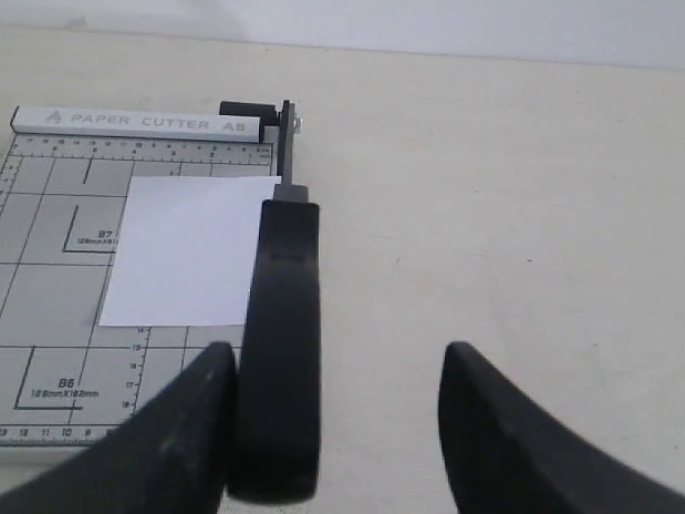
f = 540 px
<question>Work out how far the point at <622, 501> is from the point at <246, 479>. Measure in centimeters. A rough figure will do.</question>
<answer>6</answer>
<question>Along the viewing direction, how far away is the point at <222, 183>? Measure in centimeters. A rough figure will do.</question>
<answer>36</answer>
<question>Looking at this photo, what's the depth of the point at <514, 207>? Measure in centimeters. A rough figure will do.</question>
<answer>42</answer>
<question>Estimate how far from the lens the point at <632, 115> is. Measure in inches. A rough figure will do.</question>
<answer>19</answer>
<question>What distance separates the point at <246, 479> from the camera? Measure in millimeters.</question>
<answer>95</answer>
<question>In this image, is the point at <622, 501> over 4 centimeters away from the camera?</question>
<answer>Yes.</answer>
